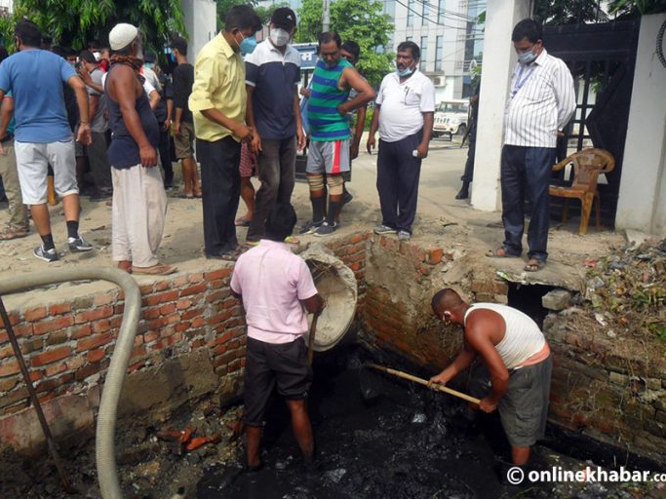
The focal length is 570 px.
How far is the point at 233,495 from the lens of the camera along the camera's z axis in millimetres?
4013

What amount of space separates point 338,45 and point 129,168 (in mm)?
2350

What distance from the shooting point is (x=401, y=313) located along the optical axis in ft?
19.1

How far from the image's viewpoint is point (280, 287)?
3.69m

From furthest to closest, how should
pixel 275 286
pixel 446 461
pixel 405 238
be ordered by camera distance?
pixel 405 238
pixel 446 461
pixel 275 286

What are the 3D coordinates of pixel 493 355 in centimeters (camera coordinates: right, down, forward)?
(105, 69, 375)

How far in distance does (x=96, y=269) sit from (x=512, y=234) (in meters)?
3.45

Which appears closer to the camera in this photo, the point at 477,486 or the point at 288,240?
the point at 477,486

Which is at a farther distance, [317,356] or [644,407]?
[317,356]

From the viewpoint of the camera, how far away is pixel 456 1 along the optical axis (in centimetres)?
4236

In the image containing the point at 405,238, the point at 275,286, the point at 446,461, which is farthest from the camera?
the point at 405,238

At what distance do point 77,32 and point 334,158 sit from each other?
4630mm

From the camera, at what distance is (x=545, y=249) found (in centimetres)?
488

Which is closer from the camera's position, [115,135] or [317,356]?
[115,135]

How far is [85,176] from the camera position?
23.5ft

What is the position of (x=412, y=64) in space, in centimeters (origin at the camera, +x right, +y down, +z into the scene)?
(75, -174, 540)

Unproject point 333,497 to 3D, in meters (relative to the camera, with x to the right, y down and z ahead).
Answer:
(0.00, 1.75, 4.04)

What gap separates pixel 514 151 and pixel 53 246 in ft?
12.9

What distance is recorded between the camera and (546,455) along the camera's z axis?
4.52 m

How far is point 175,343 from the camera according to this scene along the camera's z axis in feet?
14.4

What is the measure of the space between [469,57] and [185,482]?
45.1 metres

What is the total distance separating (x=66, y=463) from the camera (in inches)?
154

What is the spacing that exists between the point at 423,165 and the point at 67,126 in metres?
8.16
